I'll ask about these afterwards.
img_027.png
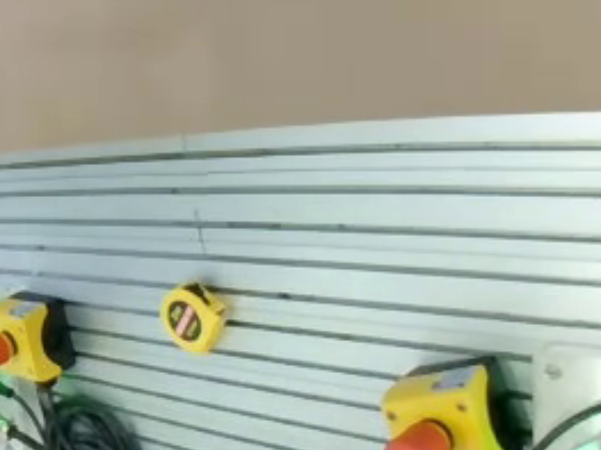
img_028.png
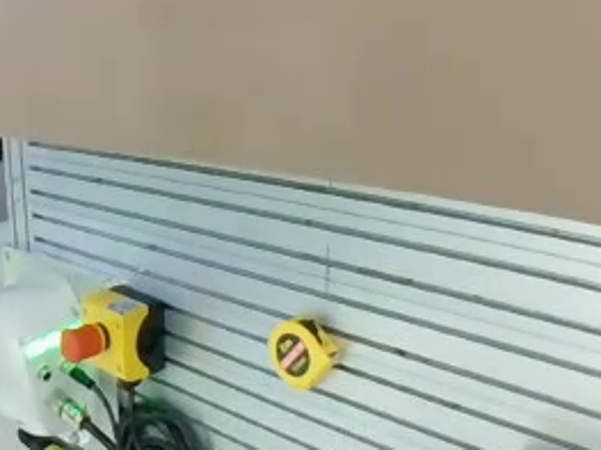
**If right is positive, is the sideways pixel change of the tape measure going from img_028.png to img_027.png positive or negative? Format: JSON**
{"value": "negative"}

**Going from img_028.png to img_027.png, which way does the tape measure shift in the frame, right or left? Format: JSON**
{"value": "left"}

